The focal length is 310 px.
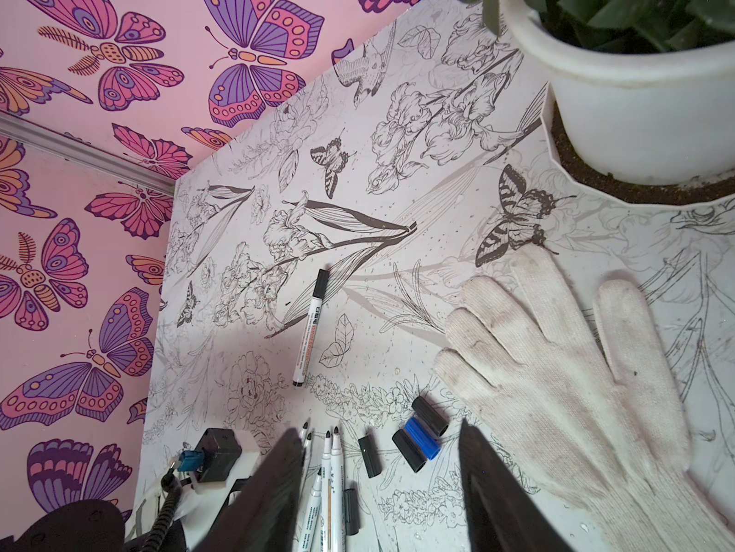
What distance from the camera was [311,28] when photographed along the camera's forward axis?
43.0 cm

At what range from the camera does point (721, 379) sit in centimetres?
17.9

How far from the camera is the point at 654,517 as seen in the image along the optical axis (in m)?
0.185

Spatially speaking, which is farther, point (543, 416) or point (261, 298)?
point (261, 298)

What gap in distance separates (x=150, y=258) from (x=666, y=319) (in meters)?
0.924

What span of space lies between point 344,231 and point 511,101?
8.72 inches

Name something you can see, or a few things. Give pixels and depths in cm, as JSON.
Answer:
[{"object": "blue cap", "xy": [421, 438], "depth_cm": 27.6}]

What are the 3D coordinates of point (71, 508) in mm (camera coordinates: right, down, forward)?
(-205, 150, 226)

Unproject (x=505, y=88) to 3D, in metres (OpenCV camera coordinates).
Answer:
(0.134, -0.170, 0.293)

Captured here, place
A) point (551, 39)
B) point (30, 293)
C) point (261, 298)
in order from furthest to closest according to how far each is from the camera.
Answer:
point (30, 293)
point (261, 298)
point (551, 39)

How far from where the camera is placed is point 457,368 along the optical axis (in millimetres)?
272

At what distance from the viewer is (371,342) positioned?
0.340 m

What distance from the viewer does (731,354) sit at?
178mm

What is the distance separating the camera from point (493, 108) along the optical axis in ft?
0.976

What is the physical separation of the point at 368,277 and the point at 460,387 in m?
0.149

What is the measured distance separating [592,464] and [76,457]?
863 mm

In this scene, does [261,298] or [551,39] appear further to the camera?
[261,298]

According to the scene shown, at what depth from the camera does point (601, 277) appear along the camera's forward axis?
223mm
